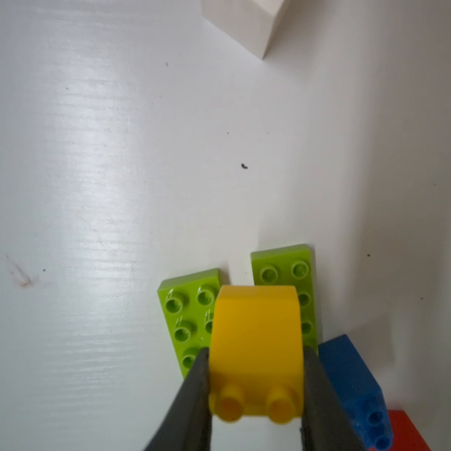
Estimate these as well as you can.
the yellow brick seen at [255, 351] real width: 3cm.
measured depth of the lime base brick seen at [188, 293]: 13cm.
